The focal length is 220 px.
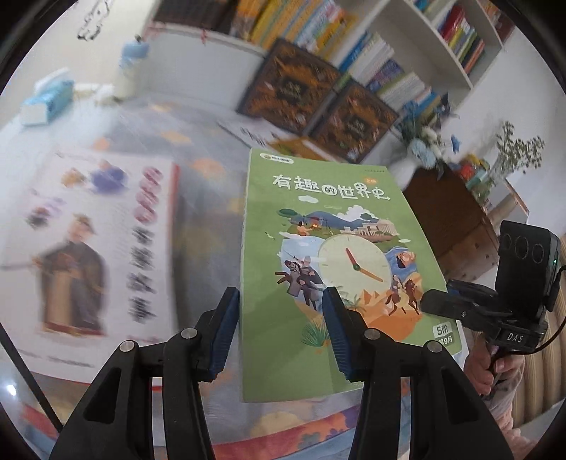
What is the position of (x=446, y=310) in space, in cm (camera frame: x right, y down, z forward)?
(12.8, 5.7, 12.5)

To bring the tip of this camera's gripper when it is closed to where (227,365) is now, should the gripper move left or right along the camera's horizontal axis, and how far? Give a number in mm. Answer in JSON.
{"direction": "left", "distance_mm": 46}

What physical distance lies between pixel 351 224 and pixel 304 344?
105mm

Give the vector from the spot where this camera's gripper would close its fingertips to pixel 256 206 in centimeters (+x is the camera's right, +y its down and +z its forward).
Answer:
(-1.8, -5.7, 3.0)

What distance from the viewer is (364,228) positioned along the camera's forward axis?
175 mm

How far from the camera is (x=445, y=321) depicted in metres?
0.130

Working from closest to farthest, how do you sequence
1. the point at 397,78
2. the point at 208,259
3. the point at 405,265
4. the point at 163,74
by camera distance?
the point at 405,265 → the point at 208,259 → the point at 163,74 → the point at 397,78

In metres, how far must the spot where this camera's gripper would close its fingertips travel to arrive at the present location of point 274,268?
0.016

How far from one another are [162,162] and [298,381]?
0.779 feet

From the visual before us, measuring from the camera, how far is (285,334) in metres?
0.113

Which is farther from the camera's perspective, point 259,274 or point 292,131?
point 292,131

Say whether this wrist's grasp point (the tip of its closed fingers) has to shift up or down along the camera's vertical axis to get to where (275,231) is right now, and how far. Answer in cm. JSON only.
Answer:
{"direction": "up", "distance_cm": 3.8}

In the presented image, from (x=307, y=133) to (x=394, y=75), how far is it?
0.389m

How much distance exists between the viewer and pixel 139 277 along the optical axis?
0.130 m

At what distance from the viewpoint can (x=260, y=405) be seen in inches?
5.83

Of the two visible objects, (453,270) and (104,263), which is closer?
(104,263)

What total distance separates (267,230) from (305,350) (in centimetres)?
8.2

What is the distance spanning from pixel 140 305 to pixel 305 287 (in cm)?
11.2

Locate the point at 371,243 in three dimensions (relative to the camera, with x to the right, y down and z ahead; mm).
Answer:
(73, 6, 167)

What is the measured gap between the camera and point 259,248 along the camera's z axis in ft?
0.457

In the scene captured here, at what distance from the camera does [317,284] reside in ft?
0.446

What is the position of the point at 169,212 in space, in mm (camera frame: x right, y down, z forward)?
(-99, -21, 175)

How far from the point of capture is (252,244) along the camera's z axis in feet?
0.458

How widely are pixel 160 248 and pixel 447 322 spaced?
0.787 ft

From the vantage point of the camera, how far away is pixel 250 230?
0.145 meters

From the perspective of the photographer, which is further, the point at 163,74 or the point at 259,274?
the point at 163,74

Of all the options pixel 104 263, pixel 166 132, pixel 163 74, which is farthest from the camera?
pixel 163 74
